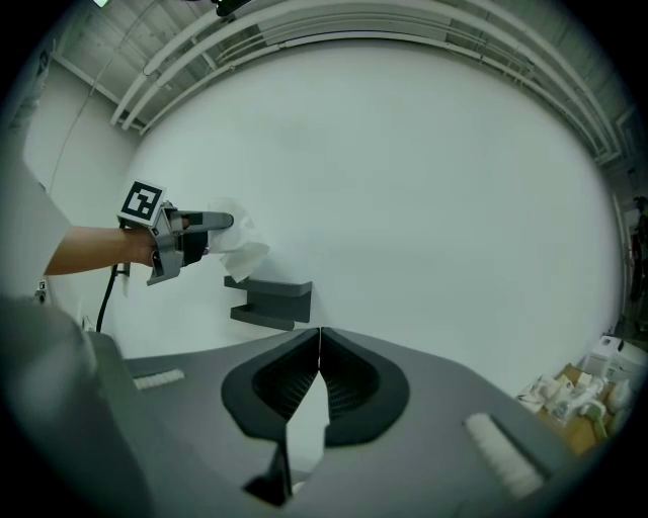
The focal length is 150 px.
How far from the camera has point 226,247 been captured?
0.268m

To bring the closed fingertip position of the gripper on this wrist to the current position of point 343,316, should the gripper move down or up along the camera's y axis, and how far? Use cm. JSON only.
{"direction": "down", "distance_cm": 9.6}

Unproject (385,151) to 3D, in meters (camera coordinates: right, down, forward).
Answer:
(0.179, -0.297, 0.367)

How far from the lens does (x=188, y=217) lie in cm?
21.0

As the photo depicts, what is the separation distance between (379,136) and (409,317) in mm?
514

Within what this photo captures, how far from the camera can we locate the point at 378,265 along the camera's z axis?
35.3cm

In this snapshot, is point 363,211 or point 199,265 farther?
point 199,265

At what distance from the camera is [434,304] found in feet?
1.057

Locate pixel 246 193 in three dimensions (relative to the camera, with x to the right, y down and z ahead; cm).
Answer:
(-23.1, -19.1, 42.4)

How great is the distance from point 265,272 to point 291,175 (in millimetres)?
283

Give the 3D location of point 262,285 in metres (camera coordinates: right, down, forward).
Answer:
(-0.119, 0.060, 0.293)

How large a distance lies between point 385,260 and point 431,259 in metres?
0.121

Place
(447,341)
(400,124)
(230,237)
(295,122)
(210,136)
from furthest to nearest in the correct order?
(210,136)
(295,122)
(400,124)
(447,341)
(230,237)

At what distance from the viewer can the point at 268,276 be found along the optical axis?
0.397m

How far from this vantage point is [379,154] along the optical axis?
1.211 feet

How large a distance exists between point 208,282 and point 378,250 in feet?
1.735

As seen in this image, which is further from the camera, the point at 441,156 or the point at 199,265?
the point at 199,265

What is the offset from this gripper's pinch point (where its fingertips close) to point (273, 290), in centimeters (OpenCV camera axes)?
(-8.7, 1.5, 18.1)

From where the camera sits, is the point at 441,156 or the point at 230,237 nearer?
the point at 230,237

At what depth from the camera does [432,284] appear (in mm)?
326

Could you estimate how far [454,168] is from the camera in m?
0.331

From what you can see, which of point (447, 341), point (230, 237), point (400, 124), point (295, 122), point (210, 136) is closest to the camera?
point (230, 237)

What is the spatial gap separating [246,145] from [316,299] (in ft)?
1.869

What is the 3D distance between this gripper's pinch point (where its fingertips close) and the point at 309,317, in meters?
0.289

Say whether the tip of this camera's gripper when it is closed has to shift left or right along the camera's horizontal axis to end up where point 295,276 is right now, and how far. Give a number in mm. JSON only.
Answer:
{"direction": "left", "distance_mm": 62}

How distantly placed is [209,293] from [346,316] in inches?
17.41

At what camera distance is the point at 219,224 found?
24.8 centimetres
